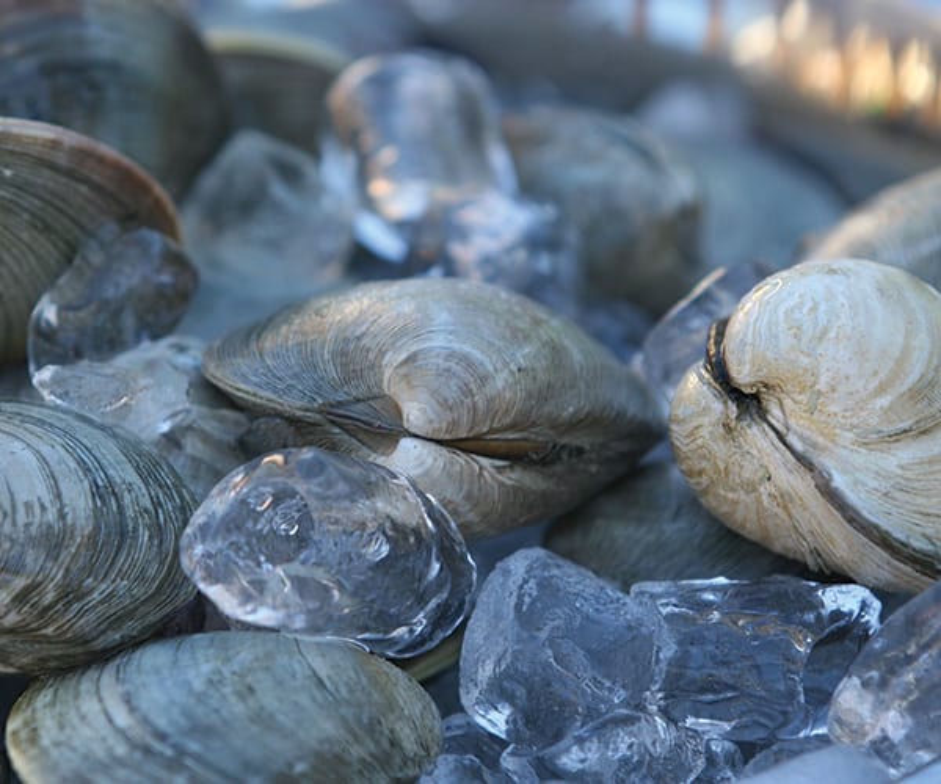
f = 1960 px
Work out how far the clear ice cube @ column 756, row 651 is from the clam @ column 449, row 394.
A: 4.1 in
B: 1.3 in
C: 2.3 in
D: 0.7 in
C: 2.3 in
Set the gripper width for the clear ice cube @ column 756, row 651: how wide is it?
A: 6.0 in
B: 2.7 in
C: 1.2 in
C: 1.2 in
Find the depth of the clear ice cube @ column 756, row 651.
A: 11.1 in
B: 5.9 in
A: 11.1 in
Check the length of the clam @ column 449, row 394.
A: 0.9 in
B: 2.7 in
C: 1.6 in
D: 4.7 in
B: 2.7 in
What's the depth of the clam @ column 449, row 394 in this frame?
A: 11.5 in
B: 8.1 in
A: 11.5 in
